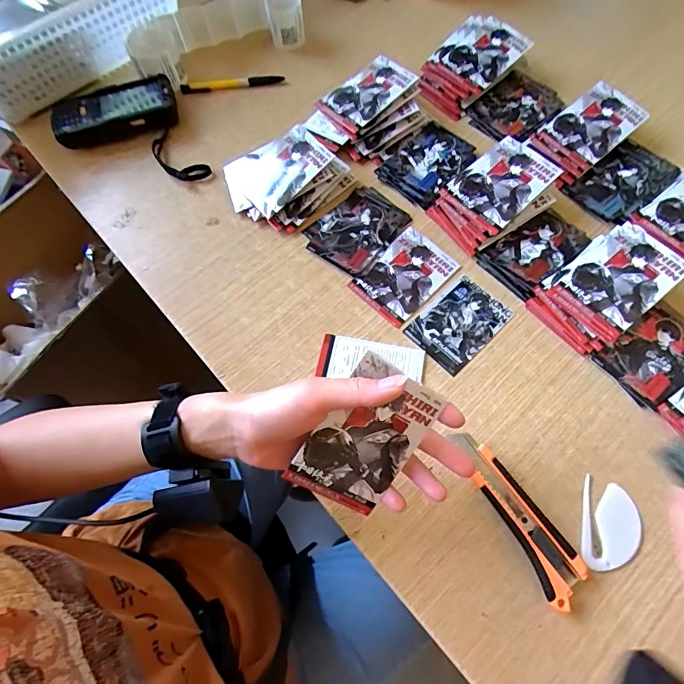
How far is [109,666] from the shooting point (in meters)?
0.250

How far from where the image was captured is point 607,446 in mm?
381

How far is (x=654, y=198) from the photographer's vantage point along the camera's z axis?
475 mm

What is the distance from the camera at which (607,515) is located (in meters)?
0.359

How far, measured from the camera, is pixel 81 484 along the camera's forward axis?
326mm

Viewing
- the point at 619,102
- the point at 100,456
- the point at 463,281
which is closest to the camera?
the point at 100,456

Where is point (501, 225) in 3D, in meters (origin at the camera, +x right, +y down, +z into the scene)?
(0.172, -0.125, 0.448)

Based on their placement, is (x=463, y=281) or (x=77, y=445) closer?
(x=77, y=445)

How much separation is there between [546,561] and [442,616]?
0.095 m

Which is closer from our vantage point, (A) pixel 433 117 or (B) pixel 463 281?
(B) pixel 463 281

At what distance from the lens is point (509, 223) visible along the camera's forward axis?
17.67 inches

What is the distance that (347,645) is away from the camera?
0.495 meters

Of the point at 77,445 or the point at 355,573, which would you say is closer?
the point at 77,445

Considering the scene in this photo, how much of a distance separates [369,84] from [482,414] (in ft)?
1.416

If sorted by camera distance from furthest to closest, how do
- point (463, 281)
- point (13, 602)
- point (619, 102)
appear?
1. point (619, 102)
2. point (463, 281)
3. point (13, 602)

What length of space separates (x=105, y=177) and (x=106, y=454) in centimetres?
40.1

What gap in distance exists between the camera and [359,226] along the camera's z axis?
0.477 metres

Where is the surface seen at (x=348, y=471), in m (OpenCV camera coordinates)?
(0.005, 0.091, 0.293)

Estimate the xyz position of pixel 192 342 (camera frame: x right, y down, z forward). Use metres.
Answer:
(-0.157, 0.001, 0.435)

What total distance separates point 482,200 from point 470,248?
5.6cm

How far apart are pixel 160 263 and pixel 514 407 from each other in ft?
1.347

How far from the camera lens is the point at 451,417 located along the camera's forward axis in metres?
0.297

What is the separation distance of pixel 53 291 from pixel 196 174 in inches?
18.01
